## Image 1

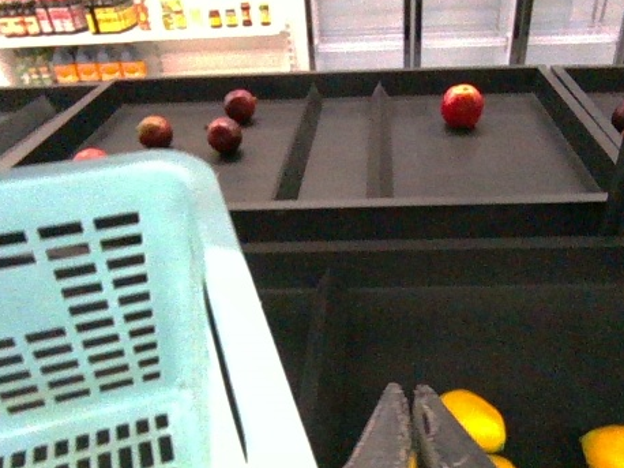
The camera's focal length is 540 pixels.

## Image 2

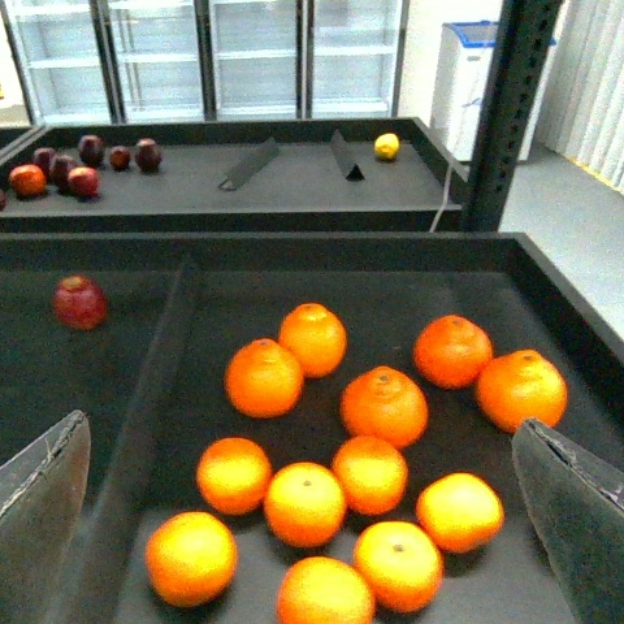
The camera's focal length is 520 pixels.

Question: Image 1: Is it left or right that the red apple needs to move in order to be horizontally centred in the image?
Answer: Left.

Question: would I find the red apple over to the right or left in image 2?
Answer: Left.

